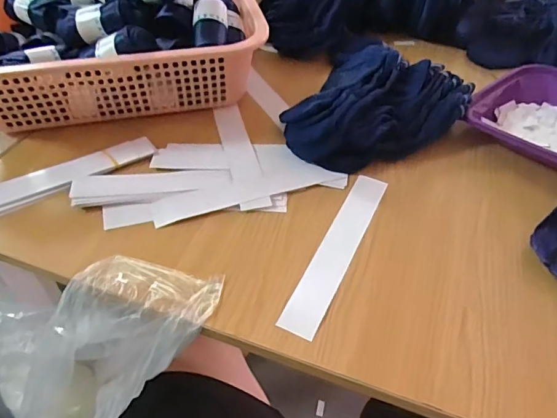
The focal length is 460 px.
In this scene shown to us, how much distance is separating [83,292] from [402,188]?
356mm

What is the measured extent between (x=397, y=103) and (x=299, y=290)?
274 millimetres

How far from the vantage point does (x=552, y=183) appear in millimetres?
522

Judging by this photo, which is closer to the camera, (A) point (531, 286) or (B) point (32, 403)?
(A) point (531, 286)

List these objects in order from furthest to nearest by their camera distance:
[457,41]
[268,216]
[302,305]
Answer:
[457,41], [268,216], [302,305]

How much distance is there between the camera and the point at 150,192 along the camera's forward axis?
1.673ft

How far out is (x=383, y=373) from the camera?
14.69 inches

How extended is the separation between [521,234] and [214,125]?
38.6cm

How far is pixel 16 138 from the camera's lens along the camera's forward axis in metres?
0.582

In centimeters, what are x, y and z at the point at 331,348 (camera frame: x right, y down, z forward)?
(4.5, 11.9, 38.6)

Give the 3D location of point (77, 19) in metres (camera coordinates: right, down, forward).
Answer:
(-0.239, -0.224, 0.540)

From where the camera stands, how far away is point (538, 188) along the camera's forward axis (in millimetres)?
520

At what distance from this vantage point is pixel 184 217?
48.6 cm

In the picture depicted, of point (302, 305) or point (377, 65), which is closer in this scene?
point (302, 305)

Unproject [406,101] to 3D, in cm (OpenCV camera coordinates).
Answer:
(15.8, -13.2, 56.1)

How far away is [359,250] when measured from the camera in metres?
0.462

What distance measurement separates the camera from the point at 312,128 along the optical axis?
1.734ft

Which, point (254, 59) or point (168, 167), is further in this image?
point (254, 59)

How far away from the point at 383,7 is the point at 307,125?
0.322 metres

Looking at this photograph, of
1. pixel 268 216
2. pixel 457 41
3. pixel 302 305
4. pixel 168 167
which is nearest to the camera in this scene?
pixel 302 305

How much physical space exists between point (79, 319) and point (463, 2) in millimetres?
683

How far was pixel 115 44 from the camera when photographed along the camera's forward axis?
0.516 meters

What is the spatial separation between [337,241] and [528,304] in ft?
0.607
